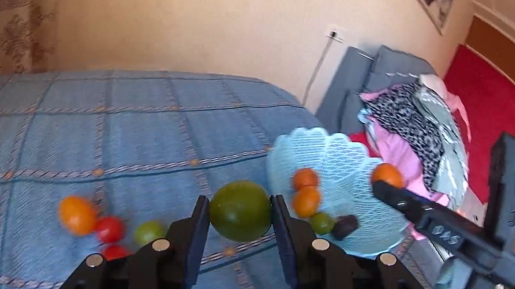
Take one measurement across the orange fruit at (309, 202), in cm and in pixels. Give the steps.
True size ≈ 3.4 cm
Edge pixels: (292, 202), (320, 202)
Size in pixels = 320 − 292 = 28 px
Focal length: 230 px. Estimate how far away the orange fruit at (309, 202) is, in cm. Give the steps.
Depth = focal length × true size / size in pixels = 230 × 3.4 / 28 = 27.9 cm
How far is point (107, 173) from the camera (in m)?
0.23
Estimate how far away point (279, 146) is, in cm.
30.4
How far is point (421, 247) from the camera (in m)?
0.28
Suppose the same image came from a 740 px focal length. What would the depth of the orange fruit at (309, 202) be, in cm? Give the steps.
Depth = focal length × true size / size in pixels = 740 × 3.4 / 28 = 89.9 cm
